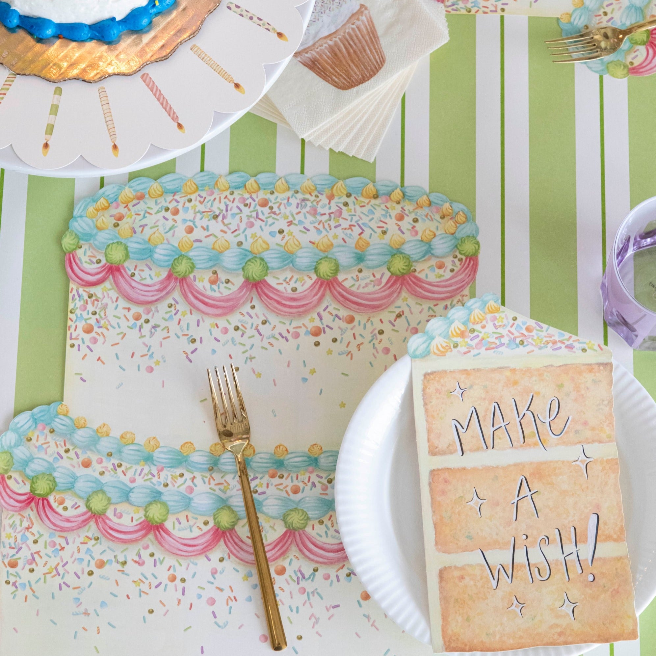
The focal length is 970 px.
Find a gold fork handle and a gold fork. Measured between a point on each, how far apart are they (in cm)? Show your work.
Gold fork handle: at (260, 562), depth ~ 68.0 cm
Gold fork: at (237, 445), depth ~ 69.6 cm
Offset in the image plane ~ 8.3 cm
Depth offset = 69.6 - 68.0 = 1.6 cm
Distance = sqrt(offset in the image plane**2 + depth offset**2) = sqrt(8.3**2 + 1.6**2) = 8.5 cm
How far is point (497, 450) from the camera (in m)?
0.658
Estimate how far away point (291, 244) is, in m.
0.725
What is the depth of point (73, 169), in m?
0.591
